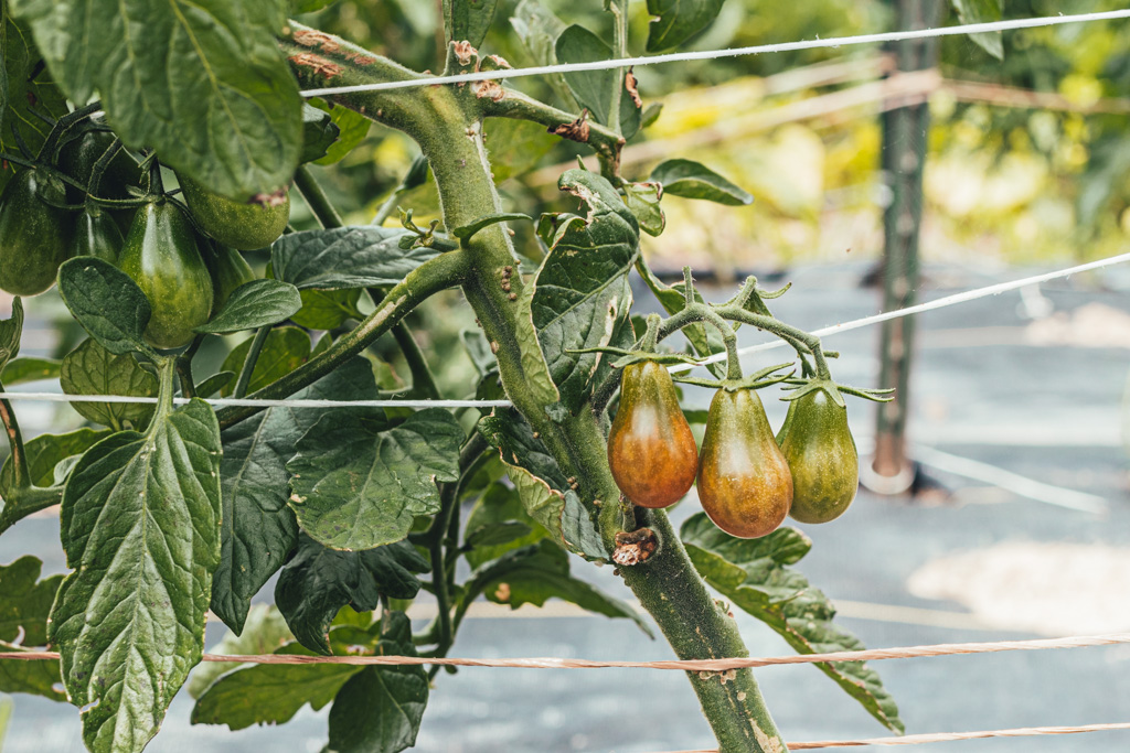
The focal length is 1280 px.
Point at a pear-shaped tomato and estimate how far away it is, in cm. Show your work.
Pixel: (168, 273)
Edge pixels: (151, 202), (184, 344)
Apparent size = √((184 − 151)² + (344 − 202)²) = 146 px
Actual size ≈ 4.8 cm
Depth = focal length × actual size ÷ apparent size = 1280 × 4.8 ÷ 146 = 42.1 cm
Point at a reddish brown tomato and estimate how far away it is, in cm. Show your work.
Pixel: (651, 439)
Edge pixels: (643, 362), (658, 507)
Apparent size = √((658 − 643)² + (507 − 362)²) = 146 px
Actual size ≈ 4.5 cm
Depth = focal length × actual size ÷ apparent size = 1280 × 4.5 ÷ 146 = 39.5 cm
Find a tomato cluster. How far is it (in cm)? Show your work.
Pixel: (733, 455)
Edge pixels: (610, 432), (856, 477)
Apparent size = √((856 − 610)² + (477 − 432)²) = 250 px
Actual size ≈ 7.7 cm
Depth = focal length × actual size ÷ apparent size = 1280 × 7.7 ÷ 250 = 39.4 cm
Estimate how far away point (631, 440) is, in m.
0.39
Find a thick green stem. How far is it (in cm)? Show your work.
Pixel: (363, 332)
Edge pixels: (221, 427), (462, 257)
Apparent size = √((462 − 221)² + (427 − 257)²) = 295 px
Actual size ≈ 9.9 cm
Depth = focal length × actual size ÷ apparent size = 1280 × 9.9 ÷ 295 = 43.0 cm
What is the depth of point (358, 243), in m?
0.48
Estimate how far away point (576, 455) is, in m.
0.43
